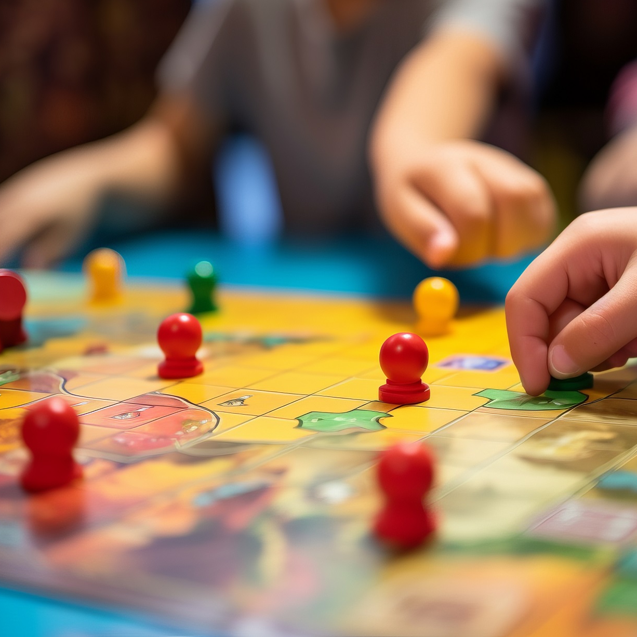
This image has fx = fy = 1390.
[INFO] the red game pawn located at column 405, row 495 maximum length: 0.032 metres
